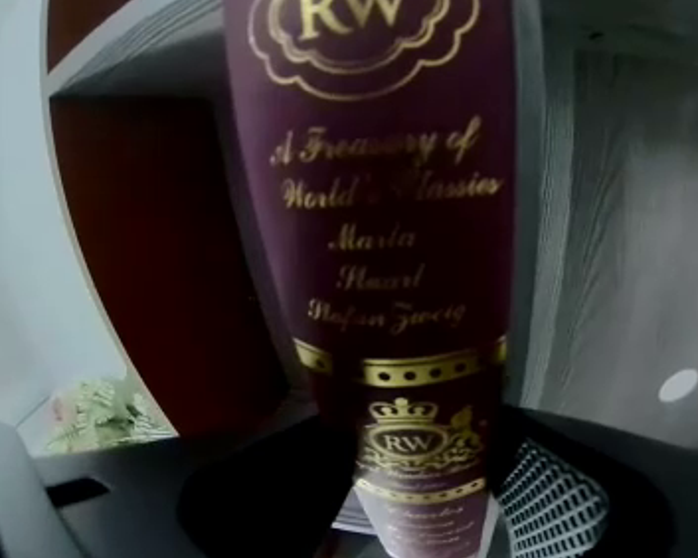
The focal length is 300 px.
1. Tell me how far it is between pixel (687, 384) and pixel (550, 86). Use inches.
It comes to 13.4 inches.
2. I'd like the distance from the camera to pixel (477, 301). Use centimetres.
5.4 centimetres, roughly.
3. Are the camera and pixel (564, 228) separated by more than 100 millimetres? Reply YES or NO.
YES.
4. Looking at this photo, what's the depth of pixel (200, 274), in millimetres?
Close to 238 millimetres.
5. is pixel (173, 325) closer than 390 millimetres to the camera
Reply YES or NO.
YES.
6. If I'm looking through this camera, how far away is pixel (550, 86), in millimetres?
The camera is 138 millimetres from pixel (550, 86).
